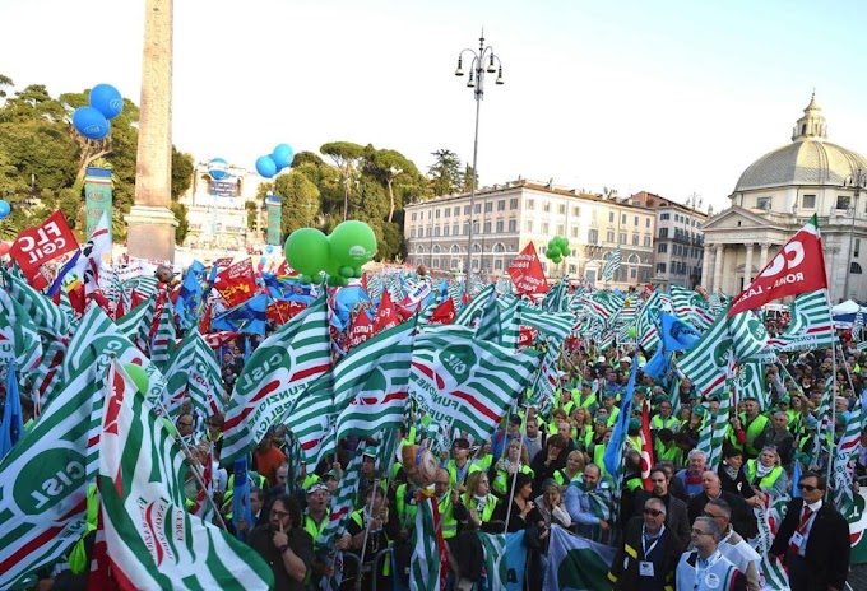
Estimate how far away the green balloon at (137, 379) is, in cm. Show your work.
Endpoints: (125, 363), (146, 394)
Physical size ≈ 28.9 cm
Size in pixels = √((146 − 125)² + (394 − 363)²) = 37 px
Focal length ≈ 670 px
Depth = focal length × physical size / size in pixels = 670 × 28.9 / 37 = 523.3 cm
